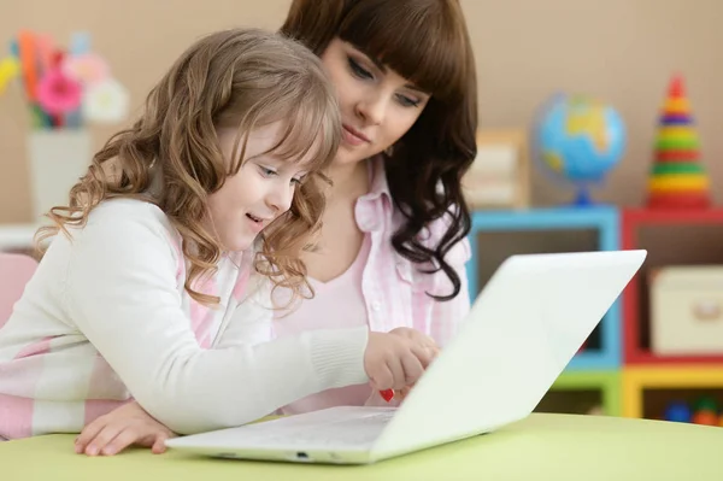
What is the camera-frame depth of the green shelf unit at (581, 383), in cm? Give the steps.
Edge pixels: (550, 391), (621, 391)
True span parallel to the image plane ≈ 17.2 cm
Span in the image = 621 − 550 = 71 px
Focal length ≈ 1130 px
Distance from the camera = focal length × true span ÷ span in the image = 1130 × 17.2 ÷ 71 = 273.7 cm
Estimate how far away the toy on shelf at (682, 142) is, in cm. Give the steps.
Edge pixels: (678, 75), (678, 208)
True span parallel to the image plane ≈ 33.1 cm
Span in the image = 208 − 75 = 133 px
Distance from the camera = focal length × true span ÷ span in the image = 1130 × 33.1 ÷ 133 = 281.2 cm
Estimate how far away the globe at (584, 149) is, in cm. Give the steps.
Edge pixels: (579, 96), (579, 205)
True span parallel to the image plane ≈ 26.7 cm
Span in the image = 205 − 96 = 109 px
Distance from the camera = focal length × true span ÷ span in the image = 1130 × 26.7 ÷ 109 = 276.8 cm
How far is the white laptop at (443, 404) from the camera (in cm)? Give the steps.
Edge pixels: (256, 459), (646, 250)
True span parallel to the image plane ≈ 33.5 cm
Span in the image = √((646 − 256)² + (459 − 250)²) = 442 px
Distance from the camera = focal length × true span ÷ span in the image = 1130 × 33.5 ÷ 442 = 85.6 cm
